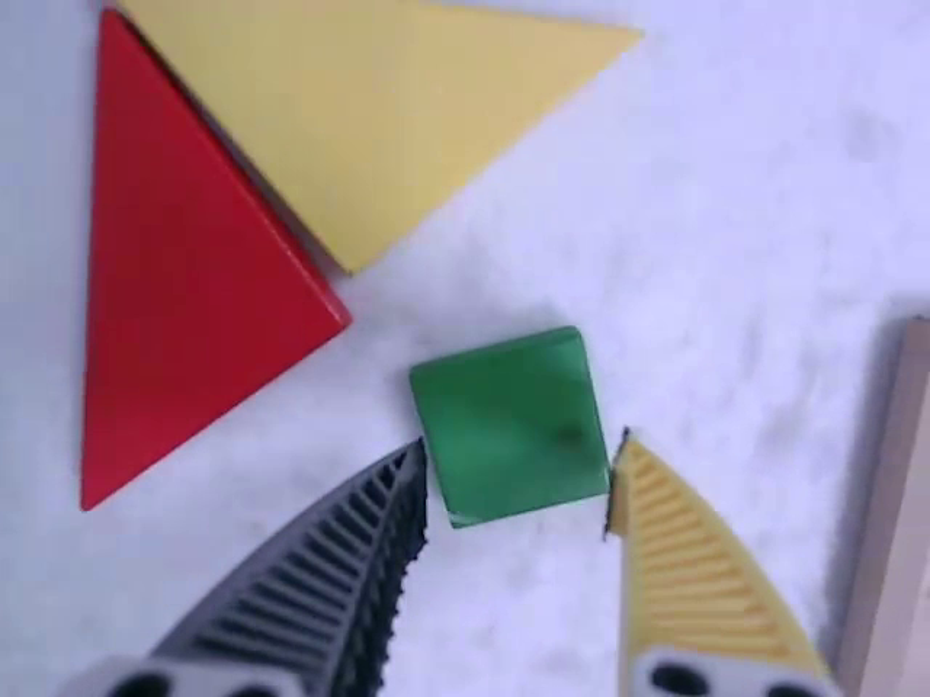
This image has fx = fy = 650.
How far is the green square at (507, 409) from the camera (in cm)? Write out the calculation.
True size ≈ 3.6 cm
Edges: (492, 344), (531, 509)
Size in the image = √((531 − 492)² + (509 − 344)²) = 170 px
Depth = focal length × true size / size in the image = 650 × 3.6 / 170 = 13.8 cm
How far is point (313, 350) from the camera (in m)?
0.128
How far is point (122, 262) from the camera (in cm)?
12.4
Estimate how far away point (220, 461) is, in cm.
14.3
